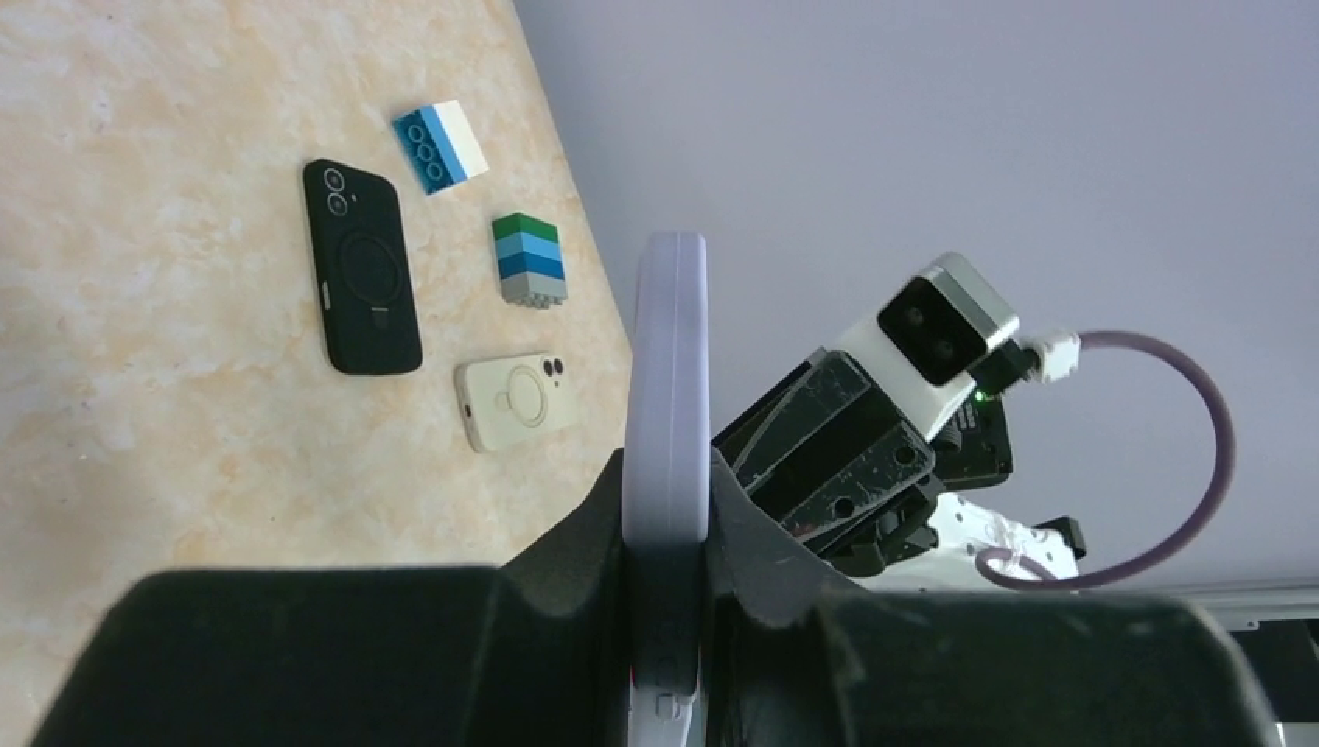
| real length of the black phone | 151 mm |
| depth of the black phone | 473 mm |
